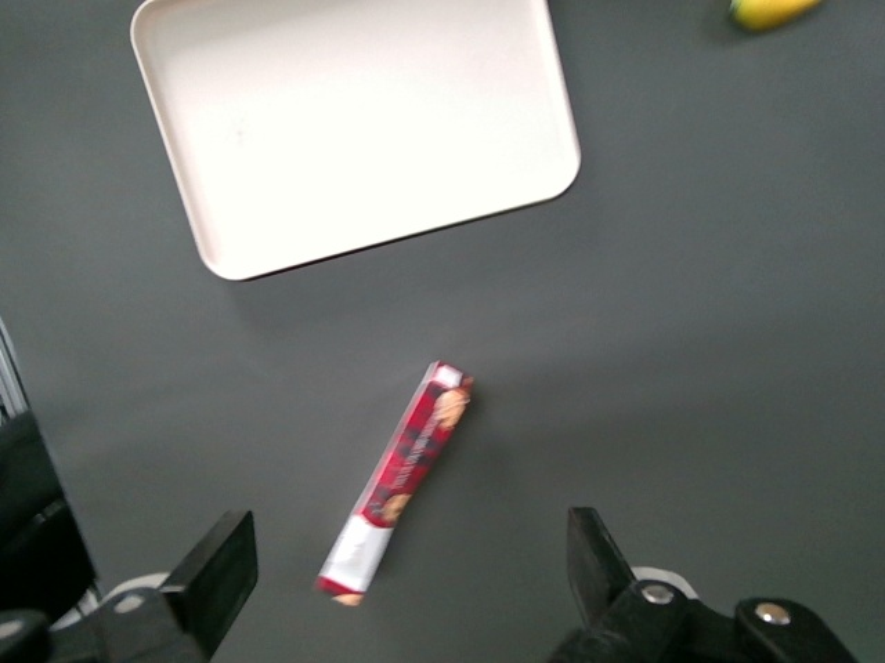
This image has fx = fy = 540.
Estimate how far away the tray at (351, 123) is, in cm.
51.6
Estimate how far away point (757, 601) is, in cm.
10.0
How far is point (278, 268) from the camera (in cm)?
53.9
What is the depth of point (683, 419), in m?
0.56
